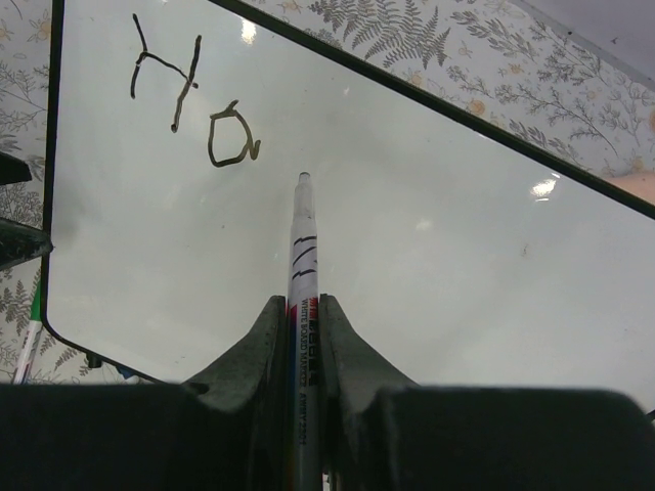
(1) Is the point at (x=407, y=374) more in the foreground than the point at (x=249, y=241)?
(A) Yes (B) No
Solution: (B) No
(2) Could you estimate how far the point at (x=237, y=444) is from the camera?
(A) 1.1cm (B) 0.6cm (C) 4.3cm (D) 2.2cm
Solution: (C) 4.3cm
(3) Estimate how far from the lens the point at (x=559, y=241) is.
(A) 23.9cm (B) 43.0cm
Solution: (A) 23.9cm
(4) between the point at (x=444, y=135) and the point at (x=377, y=292) which is further from camera
(A) the point at (x=444, y=135) (B) the point at (x=377, y=292)
Solution: (B) the point at (x=377, y=292)
(5) From the point at (x=444, y=135), how far is the point at (x=508, y=270)?
(A) 8.8cm (B) 16.4cm (C) 30.6cm
Solution: (A) 8.8cm
